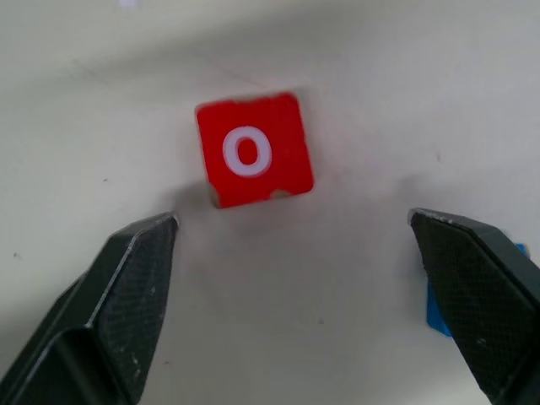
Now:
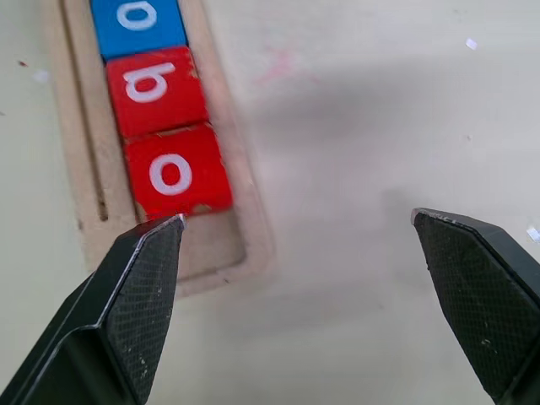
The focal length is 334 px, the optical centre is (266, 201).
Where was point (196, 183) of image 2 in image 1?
moved
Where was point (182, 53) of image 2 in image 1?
out of view
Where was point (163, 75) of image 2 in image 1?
out of view
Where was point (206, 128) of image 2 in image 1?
moved
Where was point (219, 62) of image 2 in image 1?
out of view
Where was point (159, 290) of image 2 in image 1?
on the gripper
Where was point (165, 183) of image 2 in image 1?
moved
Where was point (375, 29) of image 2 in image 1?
out of view
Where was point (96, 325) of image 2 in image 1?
on the gripper
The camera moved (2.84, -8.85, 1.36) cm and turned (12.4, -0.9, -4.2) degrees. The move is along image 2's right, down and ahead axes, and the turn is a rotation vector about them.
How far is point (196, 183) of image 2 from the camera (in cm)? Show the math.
In image 1: it moved, so can't triangulate
Depth ≈ 11.4 cm
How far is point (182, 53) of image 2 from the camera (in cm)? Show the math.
In image 1: out of view, so can't triangulate
Depth ≈ 12.3 cm
